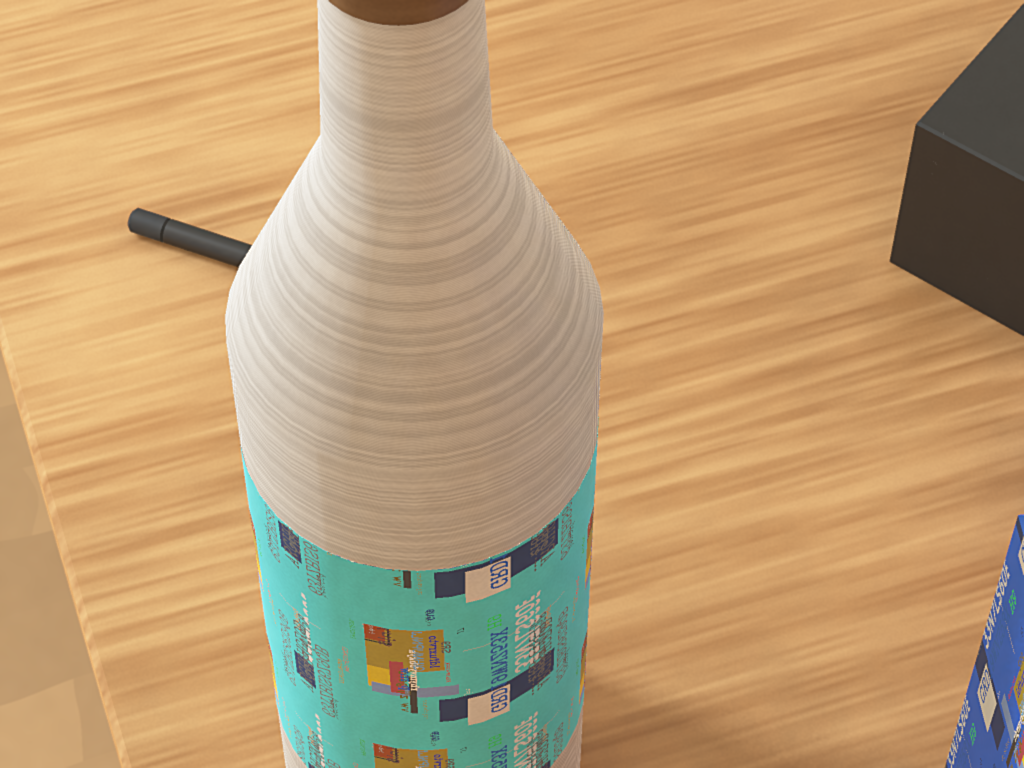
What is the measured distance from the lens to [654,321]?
0.758 meters

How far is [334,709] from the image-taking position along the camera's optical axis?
0.588 m

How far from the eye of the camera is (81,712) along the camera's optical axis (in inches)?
68.76

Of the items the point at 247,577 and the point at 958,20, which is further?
the point at 958,20

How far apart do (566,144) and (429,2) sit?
36.7 cm

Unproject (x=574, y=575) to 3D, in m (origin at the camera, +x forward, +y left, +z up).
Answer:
(0.568, -0.014, -0.042)

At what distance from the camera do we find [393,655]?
558 millimetres

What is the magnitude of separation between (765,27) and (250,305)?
1.177ft

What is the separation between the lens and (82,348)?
751 mm

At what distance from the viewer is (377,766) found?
1.972ft

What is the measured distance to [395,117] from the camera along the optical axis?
0.454 meters

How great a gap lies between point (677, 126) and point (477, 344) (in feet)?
1.069

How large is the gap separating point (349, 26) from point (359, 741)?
0.209 meters

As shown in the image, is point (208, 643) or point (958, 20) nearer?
point (208, 643)

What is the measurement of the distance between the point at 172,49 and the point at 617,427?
200 millimetres

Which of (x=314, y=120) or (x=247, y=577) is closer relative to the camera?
(x=247, y=577)

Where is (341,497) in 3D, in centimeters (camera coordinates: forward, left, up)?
(51.3, 3.4, -2.2)

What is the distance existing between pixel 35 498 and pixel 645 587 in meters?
1.205

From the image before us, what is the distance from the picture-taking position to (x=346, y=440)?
1.639ft

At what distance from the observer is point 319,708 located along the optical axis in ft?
1.944

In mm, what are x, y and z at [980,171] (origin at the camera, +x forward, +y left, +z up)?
(717, -129, 59)
